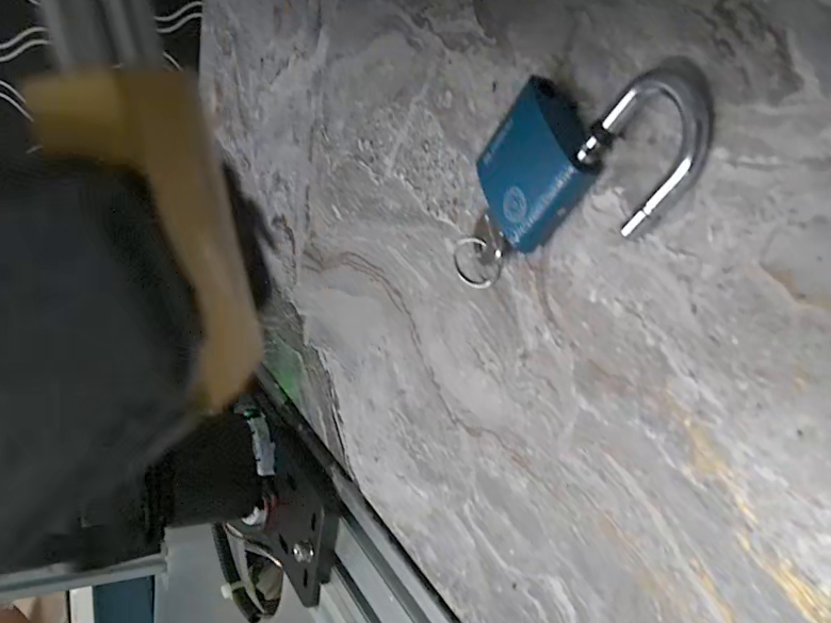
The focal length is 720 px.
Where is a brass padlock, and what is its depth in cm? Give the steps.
Position in the image: (141, 108)
Edges: (34, 132), (183, 72)
Apparent size = sqrt((183 - 34)^2 + (132 - 72)^2) = 161 px
Actual size ≈ 1.1 cm
Depth = focal length * actual size / apparent size = 720 * 1.1 / 161 = 4.9 cm
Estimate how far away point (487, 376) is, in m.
0.27
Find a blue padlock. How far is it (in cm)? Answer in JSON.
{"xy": [538, 165], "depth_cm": 21.4}
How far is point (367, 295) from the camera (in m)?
0.34
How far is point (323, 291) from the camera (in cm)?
38.4
